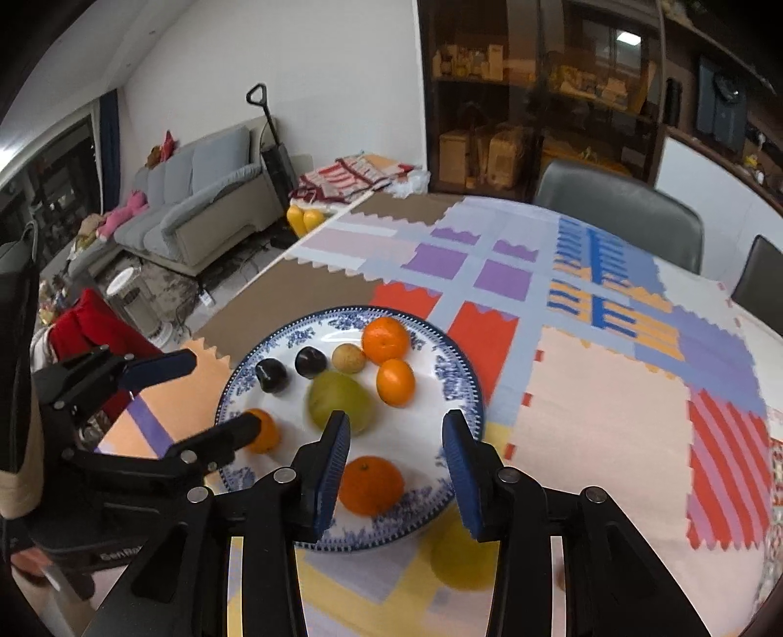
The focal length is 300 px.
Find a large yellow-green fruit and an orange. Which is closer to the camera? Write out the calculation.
Large yellow-green fruit: at (333, 390), depth ≈ 19.2 cm
Orange: at (373, 485), depth ≈ 16.0 cm
Comparison: 16.0 < 19.2
Closer: orange
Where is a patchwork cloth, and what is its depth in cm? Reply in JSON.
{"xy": [621, 370], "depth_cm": 23.4}
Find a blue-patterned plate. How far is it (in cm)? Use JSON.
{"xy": [406, 436], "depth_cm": 21.2}
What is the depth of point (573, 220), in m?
0.44
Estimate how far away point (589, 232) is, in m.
0.41
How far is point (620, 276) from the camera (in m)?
0.33
